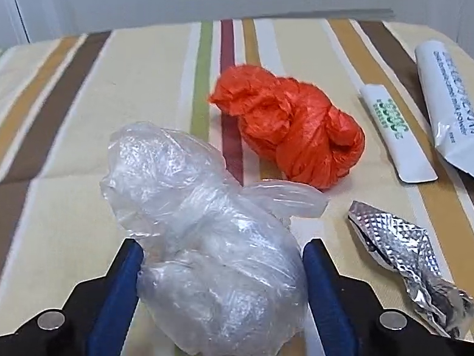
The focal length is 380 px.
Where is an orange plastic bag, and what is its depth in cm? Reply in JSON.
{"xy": [294, 130], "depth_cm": 17.5}
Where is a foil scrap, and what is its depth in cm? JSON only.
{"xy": [406, 256], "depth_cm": 14.4}
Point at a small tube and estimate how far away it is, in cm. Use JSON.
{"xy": [394, 140], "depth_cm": 20.7}
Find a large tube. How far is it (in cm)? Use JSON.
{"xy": [455, 115], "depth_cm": 20.1}
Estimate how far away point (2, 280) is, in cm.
16.2
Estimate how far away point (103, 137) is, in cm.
23.9
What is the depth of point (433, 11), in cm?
64.9
